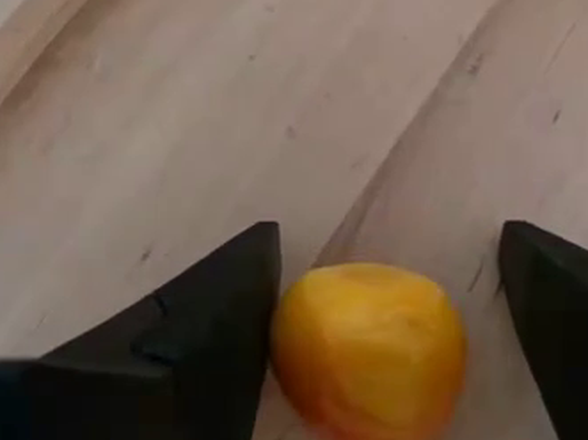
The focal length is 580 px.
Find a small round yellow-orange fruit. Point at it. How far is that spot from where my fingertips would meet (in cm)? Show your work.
Where the fingertips would meet: pixel (395, 253), depth ≈ 11.0 cm
Small round yellow-orange fruit: pixel (368, 348), depth ≈ 8.1 cm
Forward = object depth − fingertip depth = 8.1 − 11.0 = -2.9 cm
Right of the fingertips ≈ -0.6 cm
Down from the fingertips ≈ 0.9 cm
Distance = √(forward² + right² + down²) = √((-2.9)² + (-0.6)² + 0.9²) = 3.1 cm
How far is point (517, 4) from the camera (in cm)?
10.9
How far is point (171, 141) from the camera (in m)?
0.109
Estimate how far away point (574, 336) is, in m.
0.080
